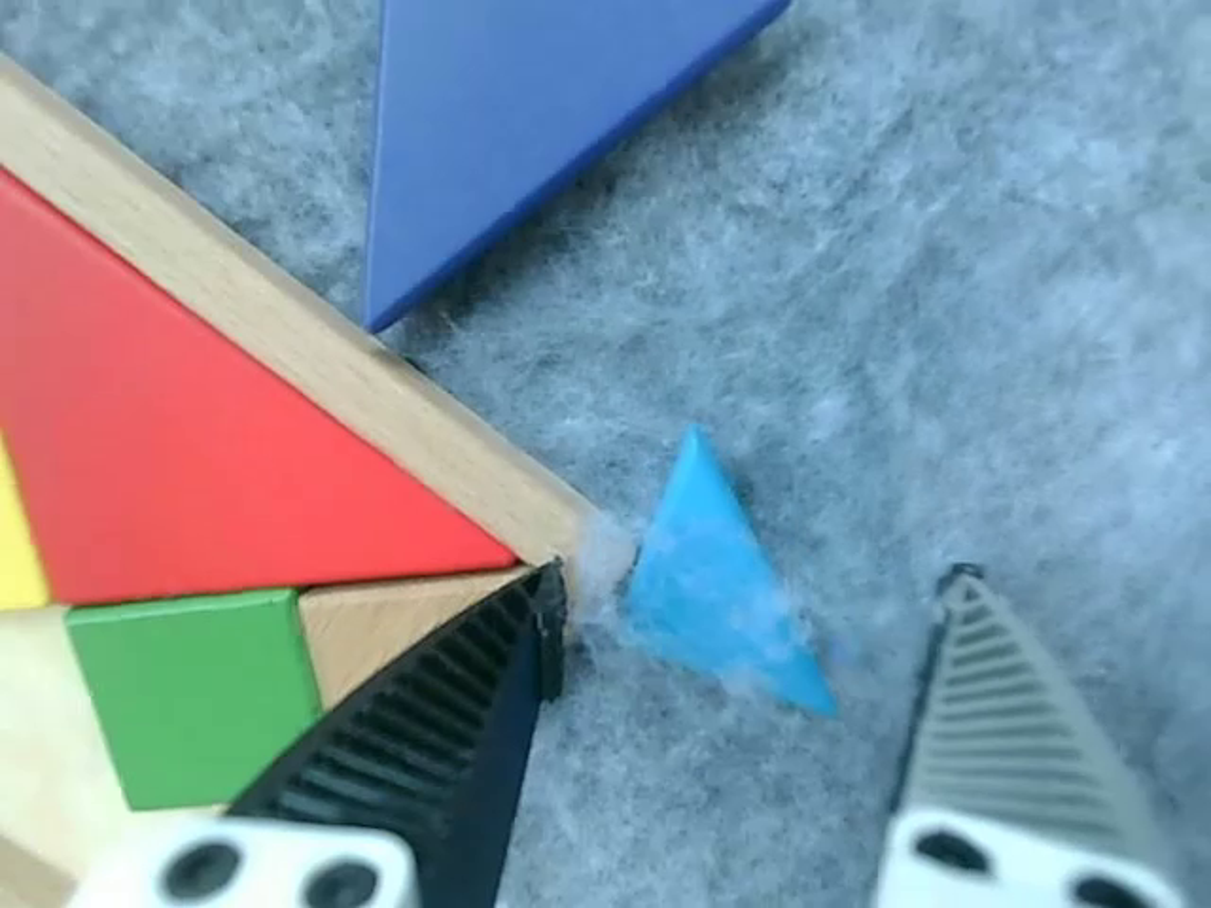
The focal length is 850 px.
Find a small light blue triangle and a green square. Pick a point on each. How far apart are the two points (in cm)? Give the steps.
Small light blue triangle: at (714, 566), depth ≈ 11.8 cm
Green square: at (188, 691), depth ≈ 12.7 cm
Offset in the image plane ≈ 7.9 cm
Depth offset = 12.7 - 11.8 = 0.9 cm
Total distance = sqrt(offset in the image plane^2 + depth offset^2) = sqrt(7.9^2 + 0.9^2) = 8.0 cm
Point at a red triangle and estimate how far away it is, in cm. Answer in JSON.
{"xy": [209, 434], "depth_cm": 11.6}
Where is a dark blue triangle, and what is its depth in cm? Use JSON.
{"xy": [530, 114], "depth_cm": 10.2}
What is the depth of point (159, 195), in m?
0.109
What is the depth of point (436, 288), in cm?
11.0
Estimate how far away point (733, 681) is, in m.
0.133
